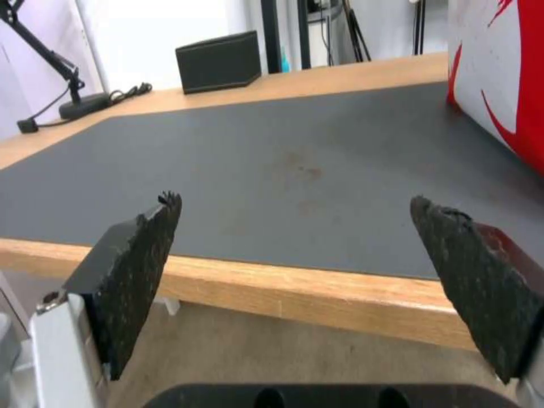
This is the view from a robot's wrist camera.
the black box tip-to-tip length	8.9 in.
